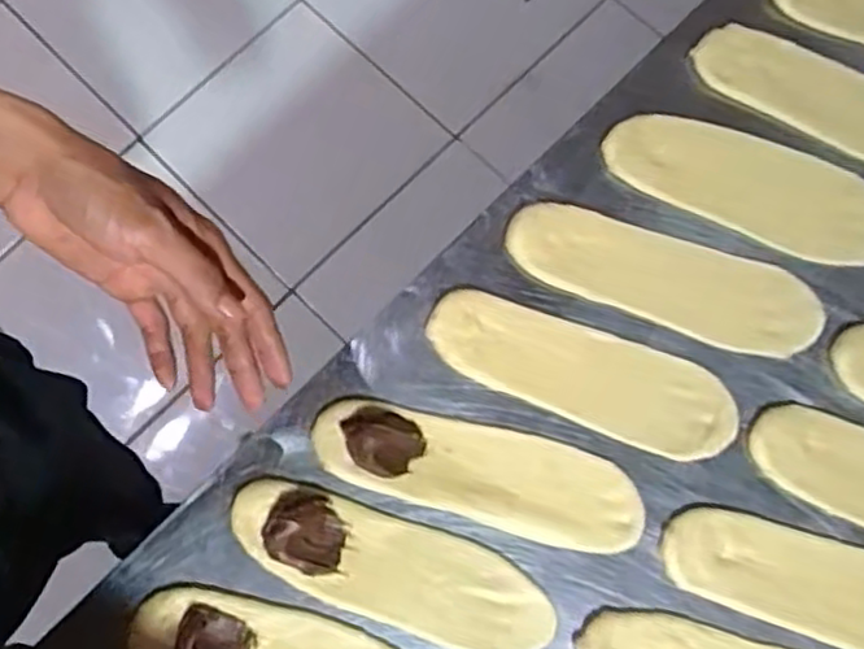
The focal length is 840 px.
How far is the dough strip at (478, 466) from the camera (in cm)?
52.6
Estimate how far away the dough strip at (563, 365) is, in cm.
54.6
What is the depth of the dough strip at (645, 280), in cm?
56.3
